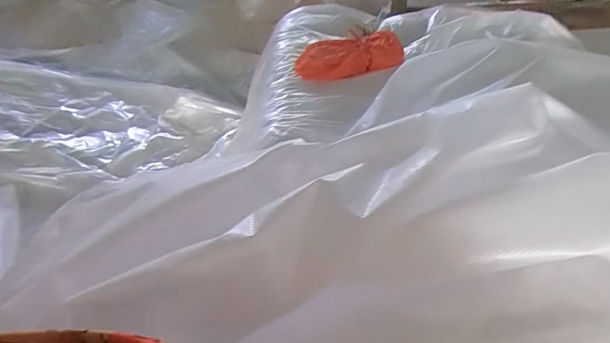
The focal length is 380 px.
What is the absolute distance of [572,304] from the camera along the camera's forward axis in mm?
241

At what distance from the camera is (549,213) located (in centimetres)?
24.2

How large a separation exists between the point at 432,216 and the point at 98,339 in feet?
0.721

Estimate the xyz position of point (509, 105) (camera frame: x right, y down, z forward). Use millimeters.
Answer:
(149, -48, 279)

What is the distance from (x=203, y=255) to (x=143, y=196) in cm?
13.2

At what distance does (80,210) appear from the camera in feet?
1.408

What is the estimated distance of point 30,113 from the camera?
1605mm

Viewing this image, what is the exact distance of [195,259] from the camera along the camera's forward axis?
0.293 meters

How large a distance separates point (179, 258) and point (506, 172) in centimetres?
24.6

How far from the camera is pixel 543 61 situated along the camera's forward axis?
37.5cm

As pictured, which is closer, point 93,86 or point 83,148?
point 83,148

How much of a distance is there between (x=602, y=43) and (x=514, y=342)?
0.480m

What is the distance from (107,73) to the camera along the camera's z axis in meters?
1.906

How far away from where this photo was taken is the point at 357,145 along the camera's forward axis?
325 mm

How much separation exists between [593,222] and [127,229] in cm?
36.4

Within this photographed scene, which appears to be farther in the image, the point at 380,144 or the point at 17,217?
the point at 17,217

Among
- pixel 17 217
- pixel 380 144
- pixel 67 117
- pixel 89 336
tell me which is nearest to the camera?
pixel 89 336

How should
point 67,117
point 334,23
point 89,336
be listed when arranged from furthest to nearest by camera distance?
point 67,117 → point 334,23 → point 89,336

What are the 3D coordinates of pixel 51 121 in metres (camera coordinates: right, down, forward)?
(-1.039, -0.204, 1.567)

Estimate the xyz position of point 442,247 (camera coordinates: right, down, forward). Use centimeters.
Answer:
(9.4, 5.2, 26.2)

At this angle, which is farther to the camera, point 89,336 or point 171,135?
point 171,135

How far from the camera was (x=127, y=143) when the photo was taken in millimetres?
1439

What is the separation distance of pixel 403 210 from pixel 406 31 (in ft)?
2.689
